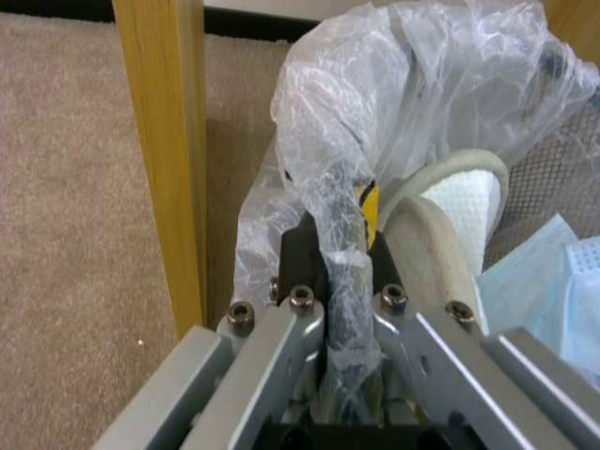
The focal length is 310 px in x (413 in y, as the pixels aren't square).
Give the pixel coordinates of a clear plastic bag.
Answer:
[400,106]

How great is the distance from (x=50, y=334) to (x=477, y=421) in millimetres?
428

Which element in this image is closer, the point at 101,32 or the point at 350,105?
the point at 350,105

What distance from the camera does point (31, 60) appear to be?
53.5cm

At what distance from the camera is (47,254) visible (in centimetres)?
38.2

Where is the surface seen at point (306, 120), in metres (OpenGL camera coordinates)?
(0.003, 0.033, -0.125)

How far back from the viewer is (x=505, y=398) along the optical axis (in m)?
0.063

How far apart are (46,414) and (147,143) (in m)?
0.290

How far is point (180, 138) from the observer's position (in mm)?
163

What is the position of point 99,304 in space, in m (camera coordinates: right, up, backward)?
(-0.244, -0.070, -0.369)

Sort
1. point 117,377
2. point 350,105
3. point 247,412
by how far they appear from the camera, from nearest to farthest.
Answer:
point 247,412
point 350,105
point 117,377

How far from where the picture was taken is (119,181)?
1.497ft

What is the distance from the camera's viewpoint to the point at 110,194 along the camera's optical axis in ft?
1.452

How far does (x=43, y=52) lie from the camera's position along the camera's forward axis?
55.0 centimetres

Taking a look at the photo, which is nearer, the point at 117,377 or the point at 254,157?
the point at 117,377

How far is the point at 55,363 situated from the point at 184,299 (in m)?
0.208

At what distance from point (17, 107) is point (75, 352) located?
0.349 meters

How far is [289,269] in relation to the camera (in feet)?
0.358
